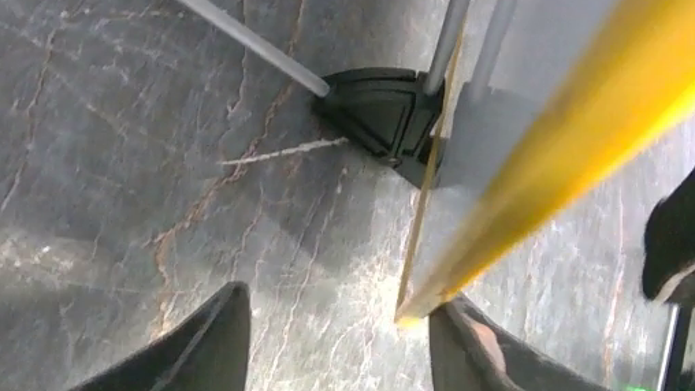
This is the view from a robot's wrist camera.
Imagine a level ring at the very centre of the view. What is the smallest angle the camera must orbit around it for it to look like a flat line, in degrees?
approx. 44 deg

